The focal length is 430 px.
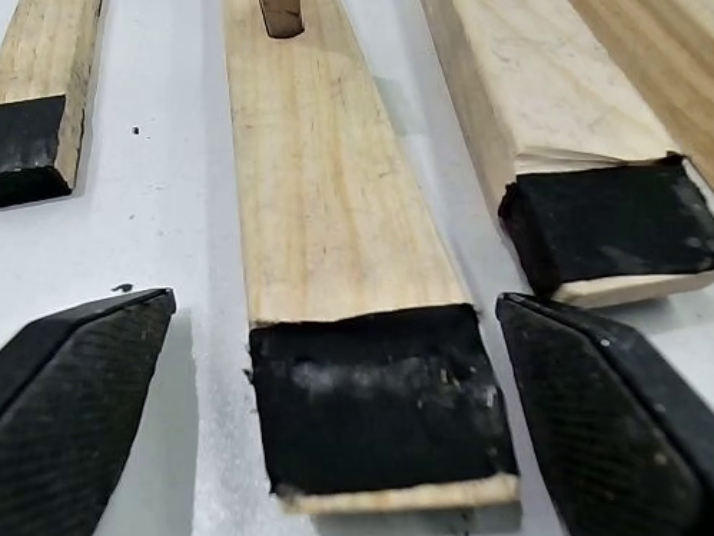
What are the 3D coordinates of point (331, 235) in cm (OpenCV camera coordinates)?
(-0.6, -0.7, 9.3)

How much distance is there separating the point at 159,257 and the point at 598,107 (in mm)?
119

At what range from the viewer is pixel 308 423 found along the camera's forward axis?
7.2 cm

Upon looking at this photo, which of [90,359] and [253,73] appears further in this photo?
[253,73]

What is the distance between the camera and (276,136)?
11.0cm

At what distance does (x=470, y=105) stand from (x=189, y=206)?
0.287ft

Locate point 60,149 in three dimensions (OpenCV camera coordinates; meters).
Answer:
(-0.084, -0.034, 0.122)

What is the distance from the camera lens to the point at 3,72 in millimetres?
138

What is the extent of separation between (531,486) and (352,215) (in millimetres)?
67

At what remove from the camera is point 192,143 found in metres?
0.138

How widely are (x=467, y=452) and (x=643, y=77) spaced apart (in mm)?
145

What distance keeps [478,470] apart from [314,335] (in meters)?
0.036

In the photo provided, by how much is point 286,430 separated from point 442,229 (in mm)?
72

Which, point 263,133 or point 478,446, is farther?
point 263,133

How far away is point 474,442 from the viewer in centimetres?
7.1

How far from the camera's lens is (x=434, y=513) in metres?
0.083

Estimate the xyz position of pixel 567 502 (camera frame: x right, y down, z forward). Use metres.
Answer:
(0.037, 0.042, 0.077)

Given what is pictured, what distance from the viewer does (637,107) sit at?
113 millimetres

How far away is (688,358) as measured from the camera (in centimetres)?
10.1

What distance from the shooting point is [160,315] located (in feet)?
0.297
